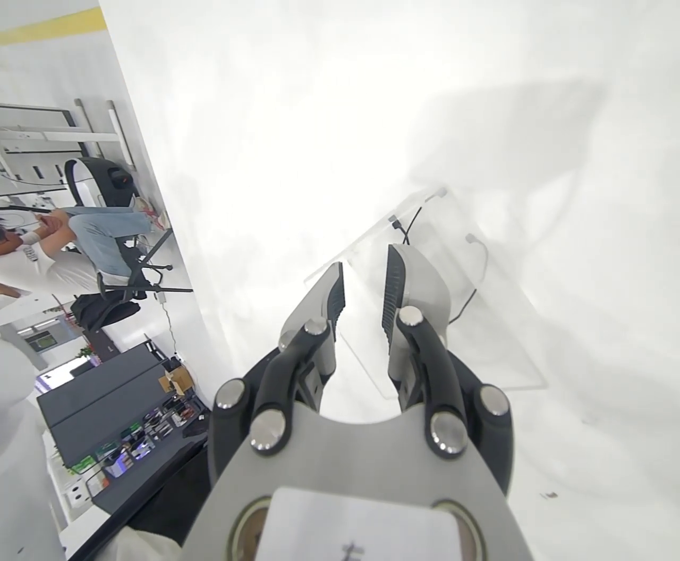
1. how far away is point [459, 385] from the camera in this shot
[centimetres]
6.7 cm.
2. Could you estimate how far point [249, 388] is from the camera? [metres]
0.071 m.
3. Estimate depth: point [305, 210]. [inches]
7.2 in.
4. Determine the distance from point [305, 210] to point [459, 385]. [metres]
0.155 m.
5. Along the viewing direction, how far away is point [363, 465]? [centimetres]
5.1 cm.
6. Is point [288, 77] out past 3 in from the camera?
Yes.
